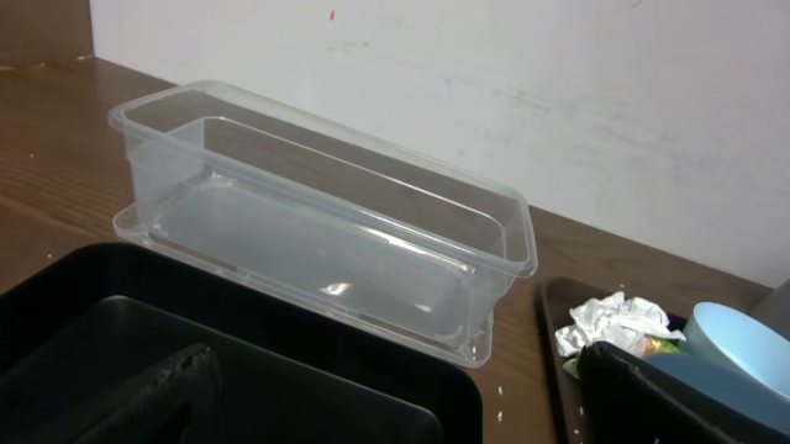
the black tray near column 325, row 384 approach-axis distance ahead of gripper (metres) = 0.123
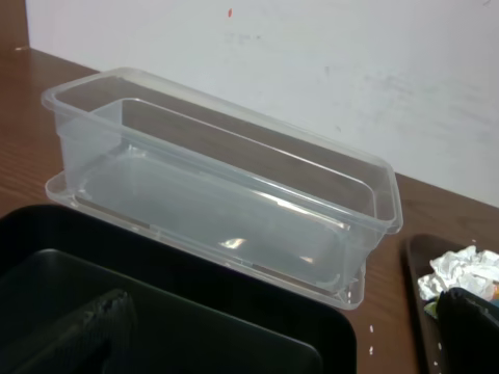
the black tray near column 224, row 323 approach-axis distance ahead of gripper (metres) = 0.123
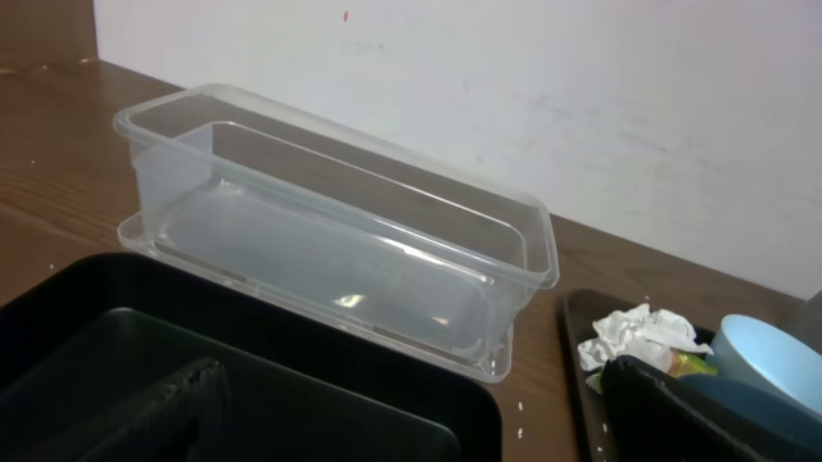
the black tray near column 338, row 399 approach-axis distance ahead of gripper (metres) = 0.123
